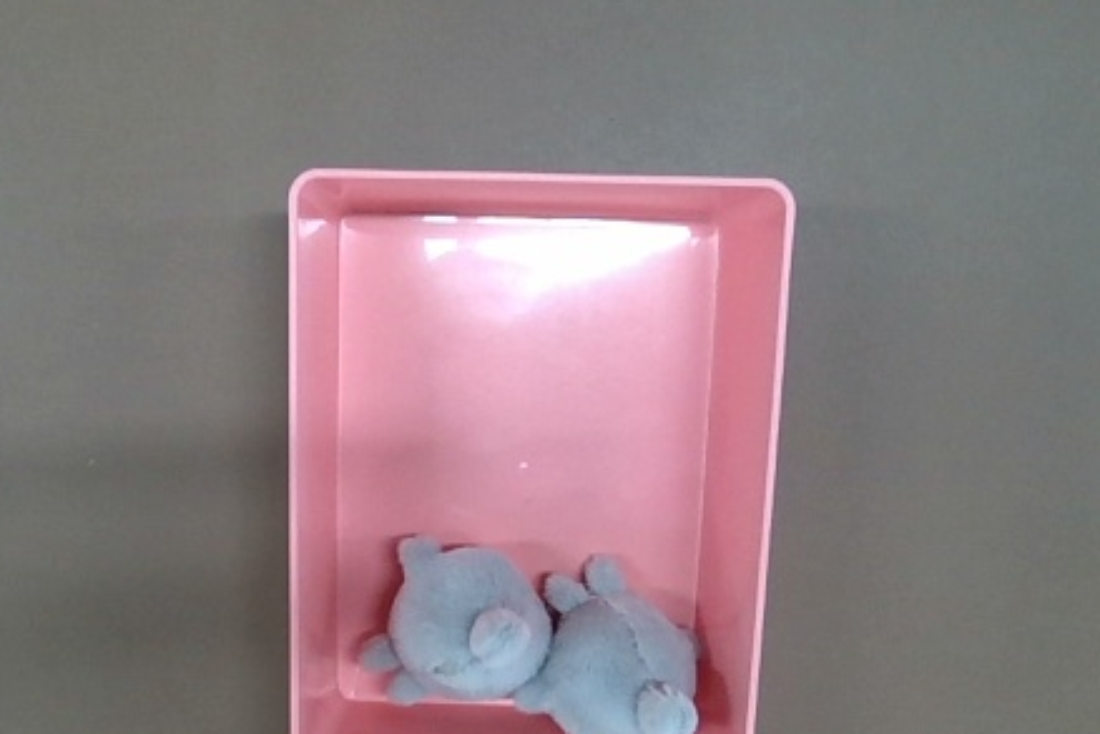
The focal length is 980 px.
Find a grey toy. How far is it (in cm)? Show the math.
Pixel: (614, 682)
Opposite edges: (553, 642), (693, 681)
Size in the image = sqrt((693 - 553)^2 + (681 - 642)^2) = 145 px
Physical size ≈ 8.0 cm
Depth = focal length * physical size / size in the image = 980 * 8.0 / 145 = 54.1 cm
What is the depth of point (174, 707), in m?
0.611
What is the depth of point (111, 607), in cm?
60.1
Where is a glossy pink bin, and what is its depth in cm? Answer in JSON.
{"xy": [536, 355], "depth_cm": 57.0}
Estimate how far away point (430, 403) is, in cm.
57.7
